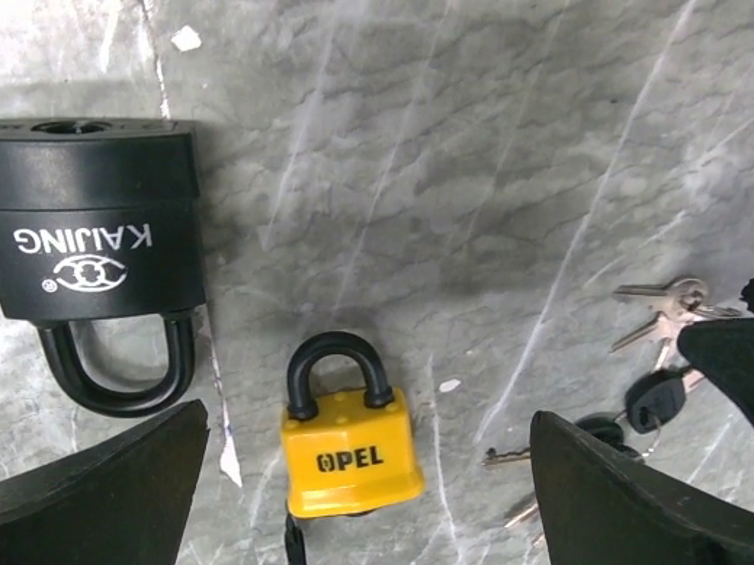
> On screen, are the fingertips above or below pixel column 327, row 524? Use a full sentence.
The fingertips appear above pixel column 327, row 524 in the image.
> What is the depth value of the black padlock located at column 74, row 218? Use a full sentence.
The black padlock located at column 74, row 218 lies at roughly 13.7 cm from the camera.
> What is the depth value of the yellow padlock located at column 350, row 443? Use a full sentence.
The yellow padlock located at column 350, row 443 lies at roughly 19.0 cm from the camera.
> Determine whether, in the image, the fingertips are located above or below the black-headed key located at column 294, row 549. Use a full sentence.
The fingertips appear above the black-headed key located at column 294, row 549 in the image.
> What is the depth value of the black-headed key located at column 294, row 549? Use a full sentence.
The black-headed key located at column 294, row 549 lies at roughly 21.5 cm from the camera.
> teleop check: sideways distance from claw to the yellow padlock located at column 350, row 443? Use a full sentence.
To line the gripper up with the yellow padlock located at column 350, row 443, it needs to move 0.8 cm left.
